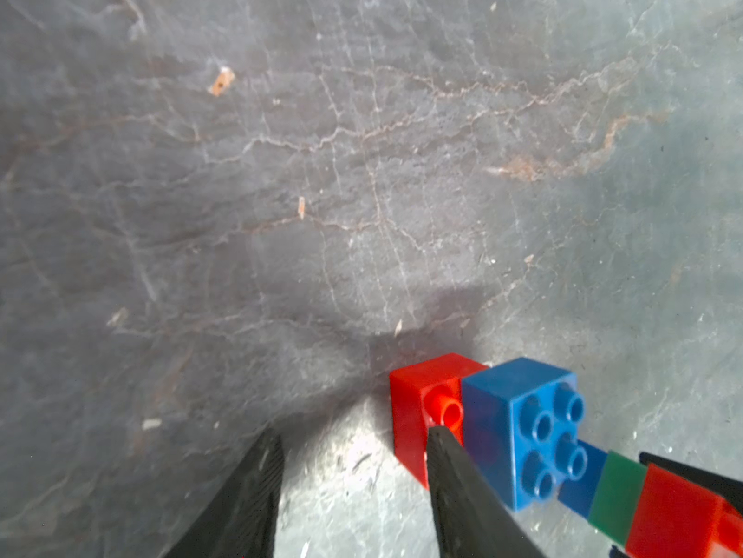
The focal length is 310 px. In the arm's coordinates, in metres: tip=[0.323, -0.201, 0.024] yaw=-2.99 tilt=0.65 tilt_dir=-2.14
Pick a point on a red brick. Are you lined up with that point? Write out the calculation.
Red brick: pixel (409, 410)
Spot straight below the gripper: (334, 430)
Error right in the image ≈ 0.023 m
Error up in the image ≈ 0.006 m
Image right, in the arm's axes = (cos(yaw), sin(yaw)) = (cos(-2.99), sin(-2.99)) = (-0.989, -0.151)
Image up, in the arm's axes = (-sin(yaw), cos(yaw)) = (0.151, -0.989)
Move = error right * image right + error up * image up = 0.023 * (-0.989, -0.151) + 0.006 * (0.151, -0.989) = (-0.022, -0.009) m
Goal = tip + move = (0.323, -0.201) + (-0.022, -0.009) = (0.301, -0.210) m
Length of the move = sqrt((-0.022)^2 + (-0.009)^2) = 0.024 m
Lined up (within 0.02 m)? 0.024 >= 0.02, so no
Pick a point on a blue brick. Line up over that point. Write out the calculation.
Blue brick: pixel (525, 424)
Spot straight below the gripper: (334, 430)
Error right in the image ≈ 0.045 m
Error up in the image ≈ 0.008 m
Image right, in the arm's axes = (cos(yaw), sin(yaw)) = (cos(-2.99), sin(-2.99)) = (-0.989, -0.151)
Image up, in the arm's axes = (-sin(yaw), cos(yaw)) = (0.151, -0.989)
Move = error right * image right + error up * image up = 0.045 * (-0.989, -0.151) + 0.008 * (0.151, -0.989) = (-0.043, -0.015) m
Goal = tip + move = (0.323, -0.201) + (-0.043, -0.015) = (0.280, -0.216) m
Length of the move = sqrt((-0.043)^2 + (-0.015)^2) = 0.046 m
Already lined up (within 0.02 m)? 0.046 >= 0.02, so no
